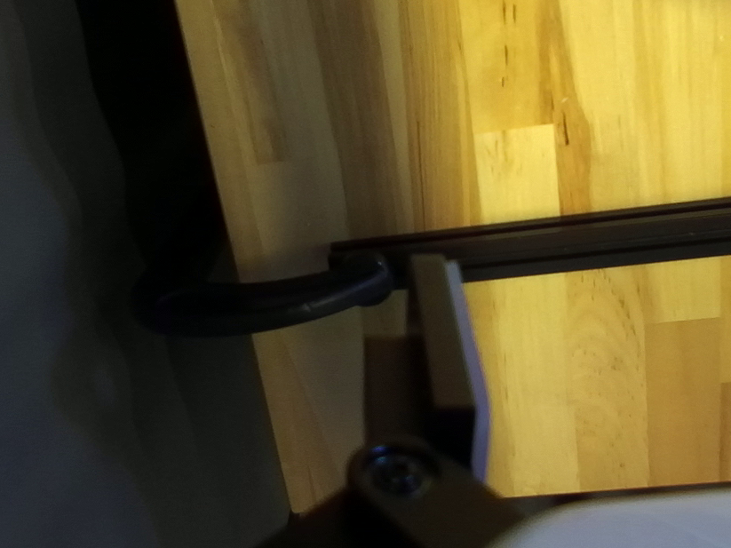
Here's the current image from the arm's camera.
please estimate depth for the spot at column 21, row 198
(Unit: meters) The depth is 0.453 m.
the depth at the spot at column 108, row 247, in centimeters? It's about 53.0 cm away.
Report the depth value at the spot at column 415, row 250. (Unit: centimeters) Its depth is about 43.0 cm.
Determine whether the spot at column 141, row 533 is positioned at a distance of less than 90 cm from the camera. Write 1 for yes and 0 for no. 1
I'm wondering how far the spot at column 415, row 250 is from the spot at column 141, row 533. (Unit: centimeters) Estimated: 24.1 cm.
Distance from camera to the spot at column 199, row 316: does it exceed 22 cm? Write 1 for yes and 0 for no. 1
